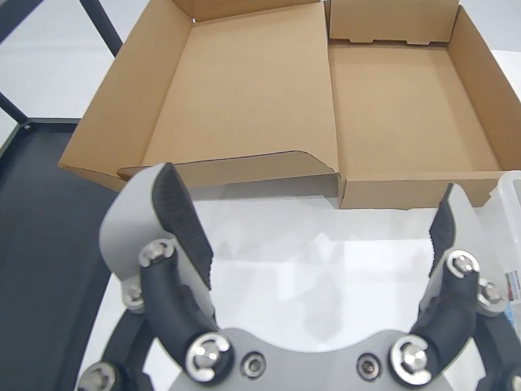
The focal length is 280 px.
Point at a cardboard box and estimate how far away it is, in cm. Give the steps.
Location: (222, 83)
Opposite edges: (110, 69), (519, 103)
Apparent size = sqrt((519 - 110)^2 + (103 - 69)^2) = 410 px
Physical size ≈ 46.0 cm
Distance = focal length * physical size / apparent size = 280 * 46.0 / 410 = 31.4 cm
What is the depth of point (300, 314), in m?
0.250
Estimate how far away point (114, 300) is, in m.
0.254
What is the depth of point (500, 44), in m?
1.153
